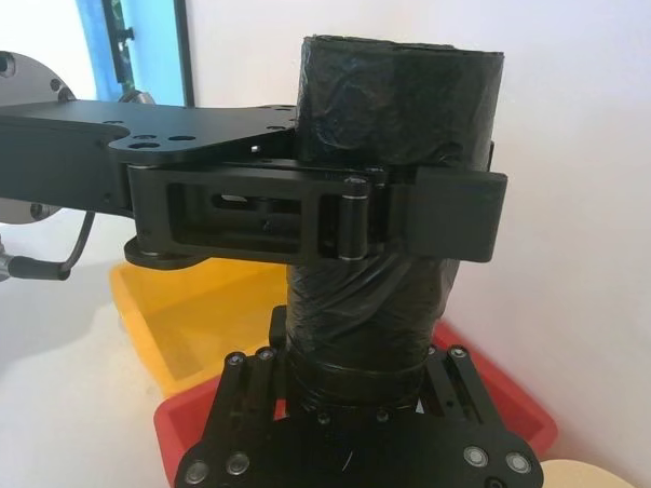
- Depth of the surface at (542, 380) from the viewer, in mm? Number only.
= 321
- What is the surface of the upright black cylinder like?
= It is wrinkled and slightly shiny, like plastic wrap or tape.
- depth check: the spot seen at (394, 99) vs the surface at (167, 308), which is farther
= surface at (167, 308)
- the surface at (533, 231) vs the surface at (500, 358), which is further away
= surface at (500, 358)
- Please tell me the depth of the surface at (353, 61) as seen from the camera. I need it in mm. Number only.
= 86
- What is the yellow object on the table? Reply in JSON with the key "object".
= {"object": "bin"}
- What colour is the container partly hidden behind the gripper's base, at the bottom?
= Red
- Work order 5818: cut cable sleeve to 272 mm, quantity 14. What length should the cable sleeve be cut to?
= 272 mm
